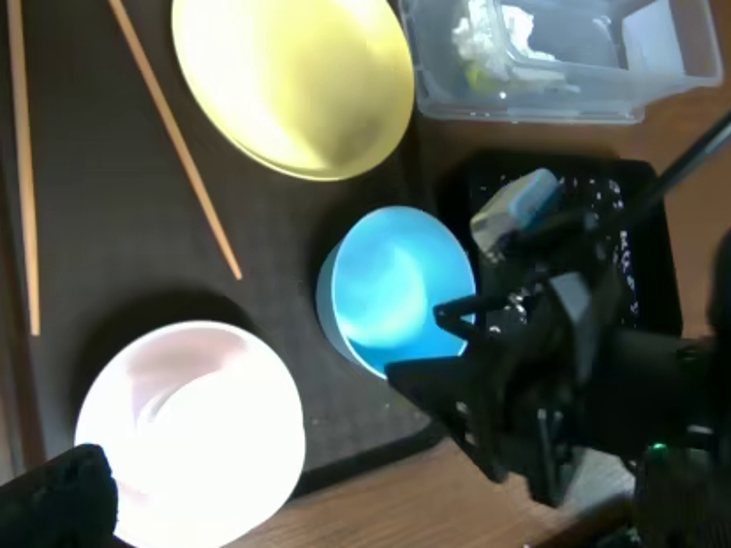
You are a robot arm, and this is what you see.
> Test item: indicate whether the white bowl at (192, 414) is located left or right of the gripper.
Confirmed: left.
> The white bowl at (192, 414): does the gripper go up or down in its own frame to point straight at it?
In gripper coordinates, pointing straight at the white bowl at (192, 414) requires the gripper to move down.
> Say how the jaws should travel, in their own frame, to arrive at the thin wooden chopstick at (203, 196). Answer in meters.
The fingertips will meet the thin wooden chopstick at (203, 196) after a gripper-frame move of 0.11 m to the left, 0.04 m down and 0.28 m forward.
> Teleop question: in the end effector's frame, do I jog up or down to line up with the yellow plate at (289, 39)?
In the tool frame, pointing straight at the yellow plate at (289, 39) requires the gripper to move up.
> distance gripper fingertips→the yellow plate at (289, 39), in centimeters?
The fingertips are 38 cm from the yellow plate at (289, 39).
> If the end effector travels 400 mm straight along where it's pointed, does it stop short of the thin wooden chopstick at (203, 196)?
No
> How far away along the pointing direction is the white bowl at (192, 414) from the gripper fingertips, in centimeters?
About 20 cm, forward only.
